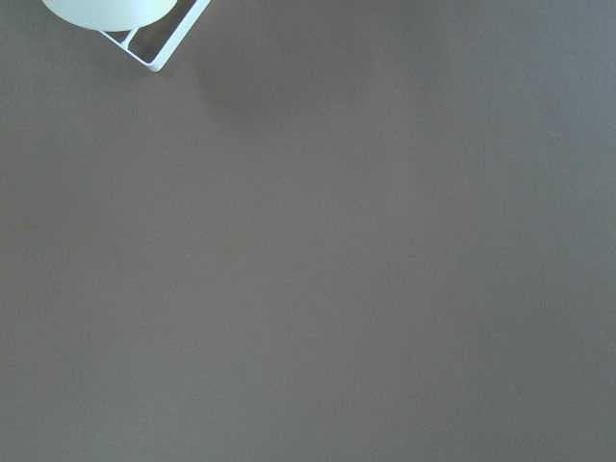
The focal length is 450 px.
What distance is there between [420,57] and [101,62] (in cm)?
22.2

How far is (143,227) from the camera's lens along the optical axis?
314 mm

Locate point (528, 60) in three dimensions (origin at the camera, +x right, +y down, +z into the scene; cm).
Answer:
(15.5, -12.2, 31.4)

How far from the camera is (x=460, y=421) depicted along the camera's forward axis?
32.2 centimetres

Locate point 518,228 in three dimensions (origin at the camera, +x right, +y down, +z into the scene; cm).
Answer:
(14.9, -0.4, 31.8)

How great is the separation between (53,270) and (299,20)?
0.807 ft

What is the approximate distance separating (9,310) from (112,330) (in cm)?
7.4

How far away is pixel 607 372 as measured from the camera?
32.2 centimetres

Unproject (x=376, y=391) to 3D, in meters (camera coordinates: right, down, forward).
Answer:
(0.049, 0.113, 0.321)

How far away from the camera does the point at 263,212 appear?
12.41 inches

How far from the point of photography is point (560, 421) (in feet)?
1.060

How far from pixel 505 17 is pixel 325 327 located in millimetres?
252

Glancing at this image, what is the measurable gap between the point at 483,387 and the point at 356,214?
155 mm

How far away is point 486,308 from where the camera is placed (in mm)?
320

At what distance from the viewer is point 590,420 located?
1.061ft

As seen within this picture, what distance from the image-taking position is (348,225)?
316 mm

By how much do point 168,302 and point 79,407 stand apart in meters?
0.099

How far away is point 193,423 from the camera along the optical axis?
1.048 ft
